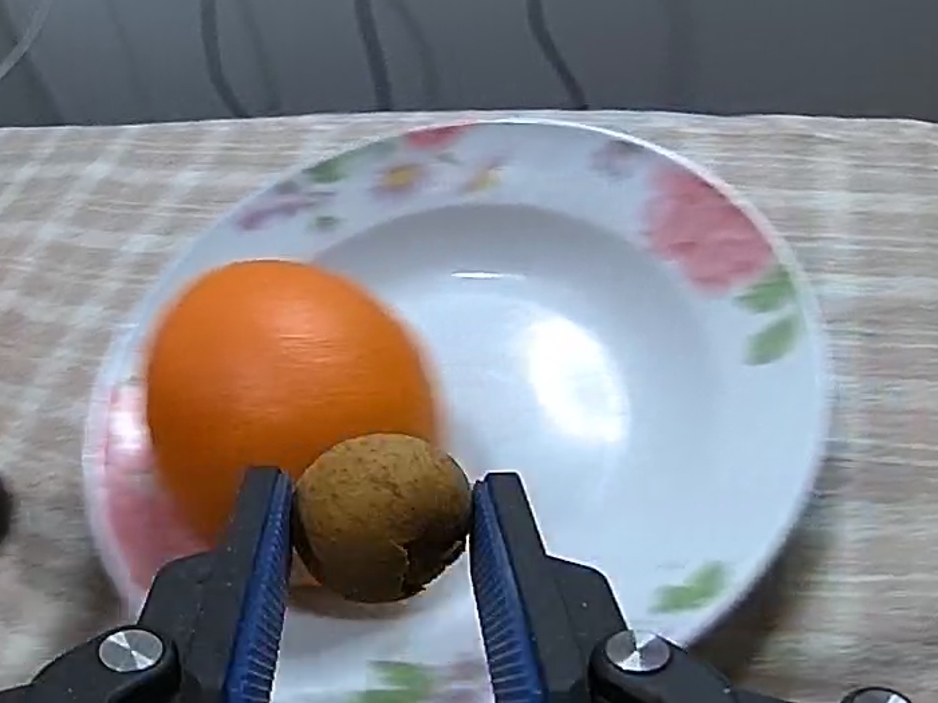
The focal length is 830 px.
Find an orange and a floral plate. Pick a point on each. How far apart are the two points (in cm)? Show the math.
Orange: pixel (272, 362), depth ~ 15.6 cm
Floral plate: pixel (622, 343), depth ~ 20.8 cm
Offset in the image plane ~ 8.4 cm
Depth offset = 20.8 - 15.6 = 5.2 cm
Distance = sqrt(offset in the image plane**2 + depth offset**2) = sqrt(8.4**2 + 5.2**2) = 9.9 cm
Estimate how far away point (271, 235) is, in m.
0.248
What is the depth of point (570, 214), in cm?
23.1
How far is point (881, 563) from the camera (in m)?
0.156
